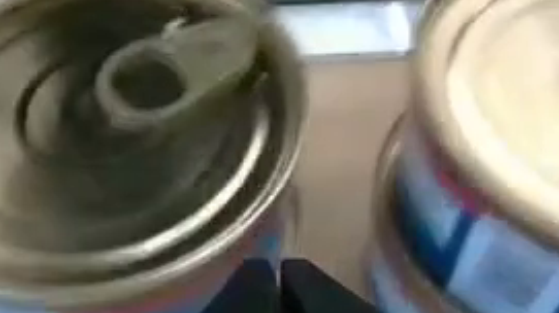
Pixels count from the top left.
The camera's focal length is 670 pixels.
Question: Compute the depth of the gold-topped tin @ column 83, row 145 in camera coordinates. A rough figure will do.
Answer: About 0.12 m

Question: What's the distance from my viewpoint to the surface at column 285, row 145? A rough figure will do.
Answer: About 0.13 m

Question: Is the surface at column 450, row 299 farther from the camera than the surface at column 456, row 151, or is it the other way around?
Answer: The surface at column 450, row 299

Question: From this vantage point, how far off is the surface at column 324, row 7? A rough figure will do.
Answer: About 0.50 m

Question: How far is the surface at column 64, row 235 from me, looking through this camera? A rough figure will do.
Answer: About 0.11 m

Question: I want to know how far the surface at column 240, row 9 is from the camera. A rough figure will do.
Answer: About 0.14 m

Question: Need depth of the surface at column 417, row 244 from the camera. A rough figure will do.
Answer: About 0.15 m

